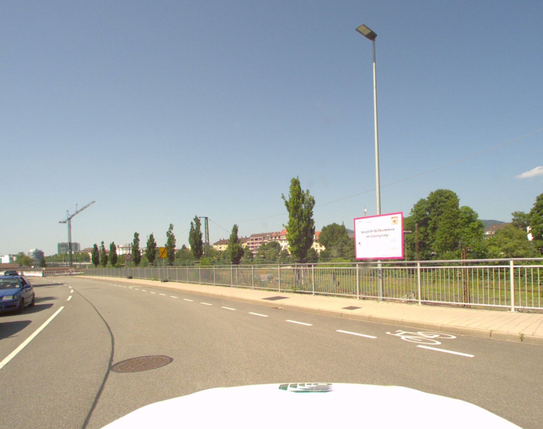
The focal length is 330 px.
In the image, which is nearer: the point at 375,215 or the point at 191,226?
the point at 375,215

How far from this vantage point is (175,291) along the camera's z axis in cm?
2026

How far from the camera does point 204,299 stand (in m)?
14.6

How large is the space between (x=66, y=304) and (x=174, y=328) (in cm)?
949

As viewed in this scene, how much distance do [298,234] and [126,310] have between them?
8.02 meters

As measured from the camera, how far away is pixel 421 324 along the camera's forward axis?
6.99 meters

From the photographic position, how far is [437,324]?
669cm

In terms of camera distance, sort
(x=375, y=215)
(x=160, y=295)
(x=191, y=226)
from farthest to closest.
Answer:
(x=191, y=226), (x=160, y=295), (x=375, y=215)

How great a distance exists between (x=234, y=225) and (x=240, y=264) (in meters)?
2.60

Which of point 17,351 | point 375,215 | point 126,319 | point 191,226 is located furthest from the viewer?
point 191,226

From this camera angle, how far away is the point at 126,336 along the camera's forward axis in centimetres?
729

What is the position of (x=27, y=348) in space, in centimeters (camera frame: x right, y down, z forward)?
(-485, 266, 677)

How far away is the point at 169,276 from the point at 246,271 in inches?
532

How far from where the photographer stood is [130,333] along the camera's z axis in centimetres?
750

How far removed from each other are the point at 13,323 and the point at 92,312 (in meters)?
2.13

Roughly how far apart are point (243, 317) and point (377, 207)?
19.2 ft

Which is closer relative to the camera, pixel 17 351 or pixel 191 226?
pixel 17 351

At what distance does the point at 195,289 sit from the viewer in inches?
764

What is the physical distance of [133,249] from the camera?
4526 centimetres

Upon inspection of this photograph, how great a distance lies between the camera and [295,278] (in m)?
14.2

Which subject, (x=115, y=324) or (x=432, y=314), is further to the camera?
(x=115, y=324)

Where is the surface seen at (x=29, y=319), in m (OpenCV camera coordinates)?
(-7.58, 3.31, 10.79)

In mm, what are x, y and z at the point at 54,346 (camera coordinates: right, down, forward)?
(-4341, 2639, 6758)
